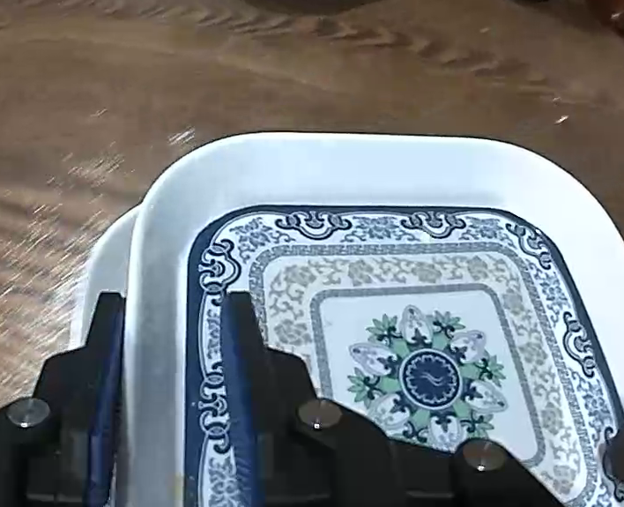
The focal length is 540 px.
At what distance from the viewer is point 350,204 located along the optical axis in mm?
162

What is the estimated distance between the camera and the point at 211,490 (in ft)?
0.361

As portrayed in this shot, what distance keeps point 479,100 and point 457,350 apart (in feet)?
0.475

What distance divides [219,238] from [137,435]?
2.32 inches

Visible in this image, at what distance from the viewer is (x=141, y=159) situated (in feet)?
0.661

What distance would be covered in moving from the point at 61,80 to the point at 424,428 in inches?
7.94

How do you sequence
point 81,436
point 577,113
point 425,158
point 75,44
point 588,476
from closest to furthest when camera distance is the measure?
point 81,436, point 588,476, point 425,158, point 75,44, point 577,113

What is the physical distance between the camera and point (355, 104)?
22.9 cm

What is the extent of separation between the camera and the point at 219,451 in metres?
0.115

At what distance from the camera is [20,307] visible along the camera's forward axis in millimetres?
169

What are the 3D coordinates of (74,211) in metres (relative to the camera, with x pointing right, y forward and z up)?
(-0.088, 0.187, 0.015)

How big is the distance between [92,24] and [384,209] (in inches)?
6.87

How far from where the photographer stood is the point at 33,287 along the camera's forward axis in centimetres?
17.2

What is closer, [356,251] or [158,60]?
[356,251]

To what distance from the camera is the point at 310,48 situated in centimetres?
23.9

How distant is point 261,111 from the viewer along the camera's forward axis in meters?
0.220

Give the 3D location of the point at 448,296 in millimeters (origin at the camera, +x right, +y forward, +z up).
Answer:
(38, 147, -12)

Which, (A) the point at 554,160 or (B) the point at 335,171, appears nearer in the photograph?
(B) the point at 335,171

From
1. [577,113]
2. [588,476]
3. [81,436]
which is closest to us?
[81,436]

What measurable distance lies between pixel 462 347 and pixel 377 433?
67mm

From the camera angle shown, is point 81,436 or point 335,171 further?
point 335,171

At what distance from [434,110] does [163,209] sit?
0.148 meters

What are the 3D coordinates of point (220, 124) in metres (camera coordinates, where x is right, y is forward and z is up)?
(-0.037, 0.214, 0.052)
